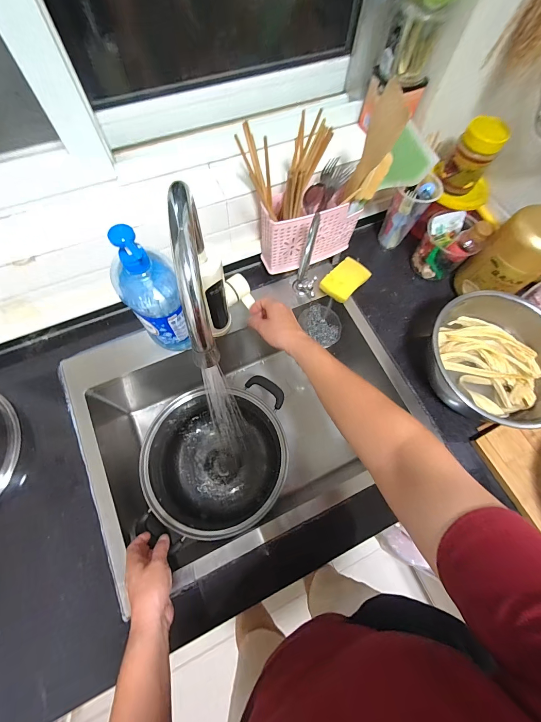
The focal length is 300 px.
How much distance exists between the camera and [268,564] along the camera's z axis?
670 millimetres

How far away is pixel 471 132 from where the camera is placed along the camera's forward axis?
1.770ft

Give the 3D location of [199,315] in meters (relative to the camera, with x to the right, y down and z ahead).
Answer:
(-0.064, -0.041, 0.276)

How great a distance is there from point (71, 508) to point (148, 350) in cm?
32.5

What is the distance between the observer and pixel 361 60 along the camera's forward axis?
1.758 ft

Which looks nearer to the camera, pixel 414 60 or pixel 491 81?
pixel 414 60

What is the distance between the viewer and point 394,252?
70.6 centimetres

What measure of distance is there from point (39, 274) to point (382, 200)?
712 millimetres

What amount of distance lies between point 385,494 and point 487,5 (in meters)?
0.680

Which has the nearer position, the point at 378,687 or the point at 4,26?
the point at 378,687

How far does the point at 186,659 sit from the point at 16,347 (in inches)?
40.53

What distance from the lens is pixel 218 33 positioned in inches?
23.62

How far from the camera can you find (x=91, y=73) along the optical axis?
2.030 ft

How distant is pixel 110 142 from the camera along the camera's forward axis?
1.661ft

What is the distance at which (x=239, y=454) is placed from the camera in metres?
0.701

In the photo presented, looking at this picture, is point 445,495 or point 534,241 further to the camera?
point 534,241

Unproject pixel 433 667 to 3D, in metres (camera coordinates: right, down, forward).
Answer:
(0.113, 0.213, 0.212)

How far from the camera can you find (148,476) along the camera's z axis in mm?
559

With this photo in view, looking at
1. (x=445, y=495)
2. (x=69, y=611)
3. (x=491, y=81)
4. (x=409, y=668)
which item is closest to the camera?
(x=409, y=668)

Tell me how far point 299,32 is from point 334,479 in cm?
94.1

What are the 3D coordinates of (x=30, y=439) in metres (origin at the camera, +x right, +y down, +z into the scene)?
(-0.426, 0.139, 0.540)

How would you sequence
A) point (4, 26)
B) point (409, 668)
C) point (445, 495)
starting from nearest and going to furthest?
point (409, 668)
point (445, 495)
point (4, 26)

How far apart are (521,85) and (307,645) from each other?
88.6cm
